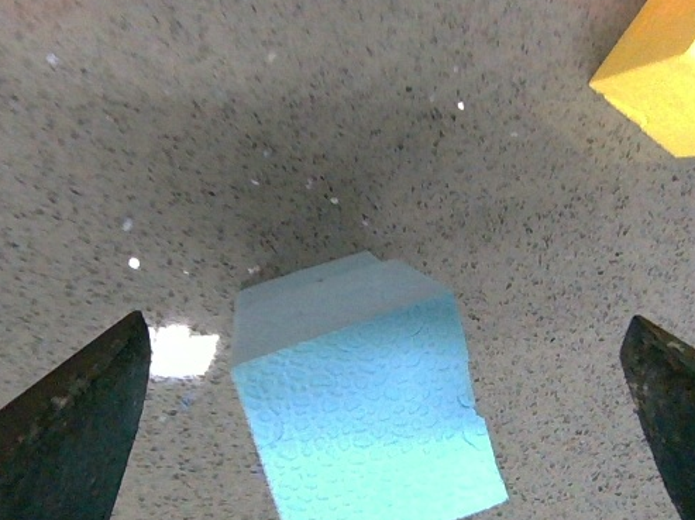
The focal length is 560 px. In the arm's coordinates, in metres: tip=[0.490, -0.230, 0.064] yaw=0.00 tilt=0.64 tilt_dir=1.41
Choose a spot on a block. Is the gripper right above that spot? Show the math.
Block: at (691, 71)
Where the gripper would land: (356, 325)
Offset right in the image ≈ 0.132 m
Offset up in the image ≈ 0.091 m
Image right, in the arm's axes = (cos(yaw), sin(yaw)) = (cos(0.00), sin(0.00)) = (1.000, 0.000)
Image up, in the arm's axes = (-sin(yaw), cos(yaw)) = (0.000, 1.000)
Move = offset right × image right + offset up × image up = 0.132 × (1.000, 0.000) + 0.091 × (0.000, 1.000) = (0.132, 0.091) m
Target = tip + move = (0.490, -0.230) + (0.132, 0.091) = (0.622, -0.139) m
Length of the move = √(0.132² + 0.091²) = 0.160 m
Lined up (within 0.02 m)? 0.160 ≥ 0.02, so no
